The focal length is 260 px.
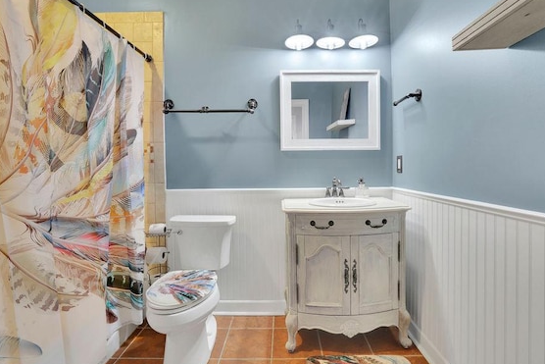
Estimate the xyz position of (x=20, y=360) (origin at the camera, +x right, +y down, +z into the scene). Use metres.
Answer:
(-0.87, 0.61, 0.92)

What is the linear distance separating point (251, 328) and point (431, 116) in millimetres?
1761

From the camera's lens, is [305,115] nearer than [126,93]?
No

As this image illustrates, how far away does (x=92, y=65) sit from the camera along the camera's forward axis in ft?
4.23

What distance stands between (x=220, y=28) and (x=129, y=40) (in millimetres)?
684

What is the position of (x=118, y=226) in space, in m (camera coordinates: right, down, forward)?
(-0.88, 0.25, 1.51)

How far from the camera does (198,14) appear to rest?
77.5 inches

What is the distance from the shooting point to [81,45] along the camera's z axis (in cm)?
124

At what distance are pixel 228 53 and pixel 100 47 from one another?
883 millimetres

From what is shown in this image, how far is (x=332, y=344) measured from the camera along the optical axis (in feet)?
5.27

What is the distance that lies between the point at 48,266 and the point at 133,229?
53 cm

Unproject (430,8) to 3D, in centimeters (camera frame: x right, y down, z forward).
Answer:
(87, -95, 139)

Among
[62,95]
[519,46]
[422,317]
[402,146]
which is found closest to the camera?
[519,46]

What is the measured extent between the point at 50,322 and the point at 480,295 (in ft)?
5.60

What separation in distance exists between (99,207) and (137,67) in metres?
0.95

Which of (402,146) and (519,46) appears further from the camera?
(402,146)

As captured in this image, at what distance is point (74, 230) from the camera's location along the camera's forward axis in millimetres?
1196

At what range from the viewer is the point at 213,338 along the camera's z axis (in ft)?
5.31

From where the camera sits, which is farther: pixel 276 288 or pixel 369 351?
pixel 276 288

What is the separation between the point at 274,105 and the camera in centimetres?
197

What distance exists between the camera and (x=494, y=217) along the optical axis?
0.98 meters

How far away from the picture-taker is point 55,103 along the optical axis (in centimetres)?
112

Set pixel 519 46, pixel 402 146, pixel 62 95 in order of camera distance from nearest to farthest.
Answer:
pixel 519 46 → pixel 62 95 → pixel 402 146
